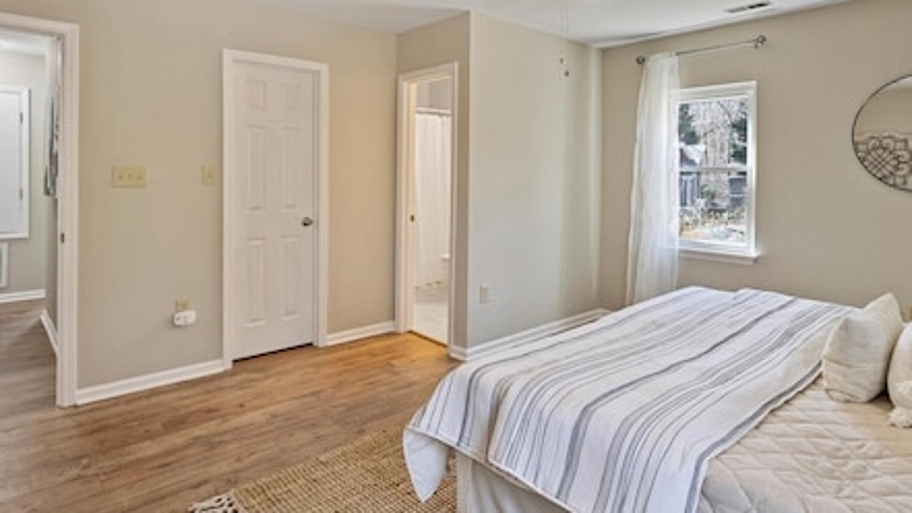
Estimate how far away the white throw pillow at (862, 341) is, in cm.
167.7
